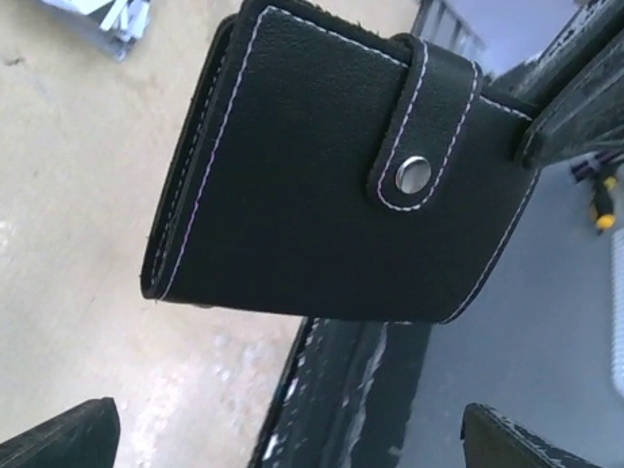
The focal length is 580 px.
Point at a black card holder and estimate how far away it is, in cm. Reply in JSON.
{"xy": [346, 191], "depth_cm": 14.7}
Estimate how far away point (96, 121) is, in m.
0.386
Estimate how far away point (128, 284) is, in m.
0.369
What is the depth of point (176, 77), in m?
0.436
